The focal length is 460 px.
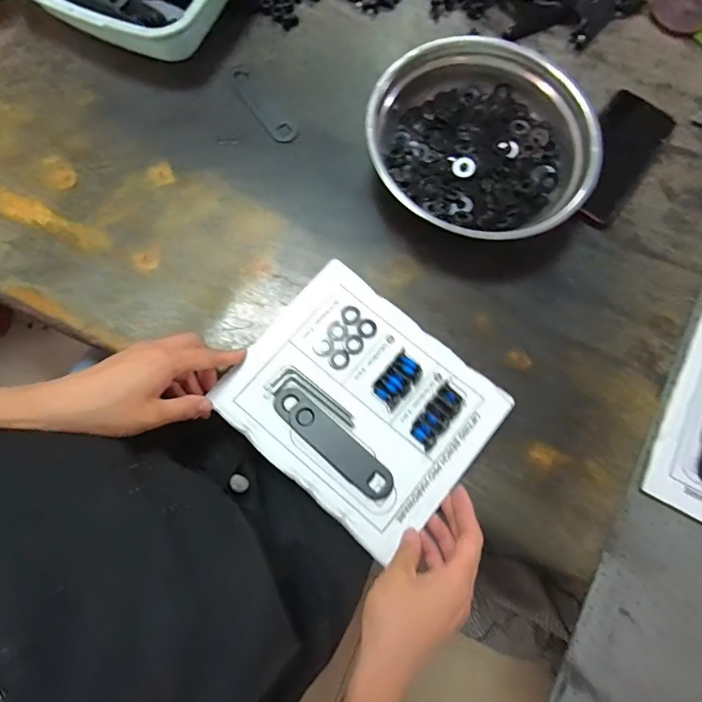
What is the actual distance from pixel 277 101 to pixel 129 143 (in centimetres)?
16.8

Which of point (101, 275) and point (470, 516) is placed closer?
point (470, 516)

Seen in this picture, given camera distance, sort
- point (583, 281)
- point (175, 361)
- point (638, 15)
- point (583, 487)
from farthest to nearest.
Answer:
point (638, 15) > point (583, 281) > point (583, 487) > point (175, 361)

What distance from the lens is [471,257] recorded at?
0.47 m

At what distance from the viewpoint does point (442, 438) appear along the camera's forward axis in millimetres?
420

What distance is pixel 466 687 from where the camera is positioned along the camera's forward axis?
1022 millimetres

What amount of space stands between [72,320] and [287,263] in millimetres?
217

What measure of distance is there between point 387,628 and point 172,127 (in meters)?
0.53

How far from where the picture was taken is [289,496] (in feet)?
1.55

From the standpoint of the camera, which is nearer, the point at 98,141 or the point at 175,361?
the point at 175,361

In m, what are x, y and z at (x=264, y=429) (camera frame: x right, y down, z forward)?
(-0.079, 0.073, 0.423)

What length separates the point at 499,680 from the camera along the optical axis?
99.4 cm

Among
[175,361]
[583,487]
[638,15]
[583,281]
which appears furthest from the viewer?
[638,15]

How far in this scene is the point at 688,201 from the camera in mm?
504

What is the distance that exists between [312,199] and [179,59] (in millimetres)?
235

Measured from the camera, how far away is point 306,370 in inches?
17.20

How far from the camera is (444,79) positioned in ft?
1.62

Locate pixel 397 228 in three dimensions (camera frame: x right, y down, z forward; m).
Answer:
(0.048, -0.128, 0.481)

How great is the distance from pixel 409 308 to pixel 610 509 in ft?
0.86

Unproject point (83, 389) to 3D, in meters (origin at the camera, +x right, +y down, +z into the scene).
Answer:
(-0.196, 0.028, 0.337)

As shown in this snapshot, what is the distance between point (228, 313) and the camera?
1.490ft

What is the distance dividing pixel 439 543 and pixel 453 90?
461mm

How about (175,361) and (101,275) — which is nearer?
(175,361)
